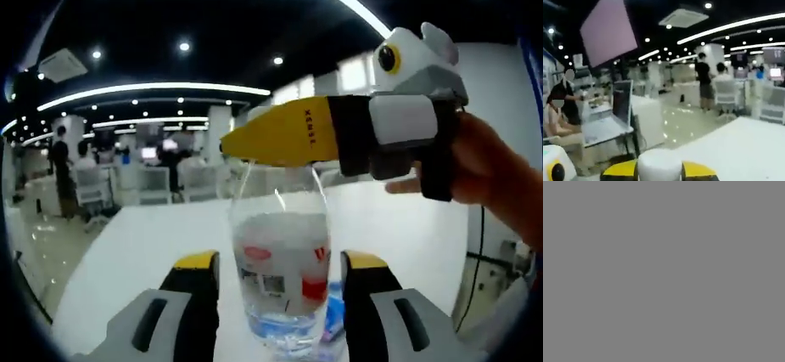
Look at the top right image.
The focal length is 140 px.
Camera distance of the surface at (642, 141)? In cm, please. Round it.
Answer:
208 centimeters.
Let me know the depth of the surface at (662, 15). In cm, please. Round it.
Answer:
317 centimeters.
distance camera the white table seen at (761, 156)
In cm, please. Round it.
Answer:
48 centimeters.
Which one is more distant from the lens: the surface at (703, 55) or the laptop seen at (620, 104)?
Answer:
The surface at (703, 55).
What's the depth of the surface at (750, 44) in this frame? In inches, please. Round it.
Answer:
206 inches.
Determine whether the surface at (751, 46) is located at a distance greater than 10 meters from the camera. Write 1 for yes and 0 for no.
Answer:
0
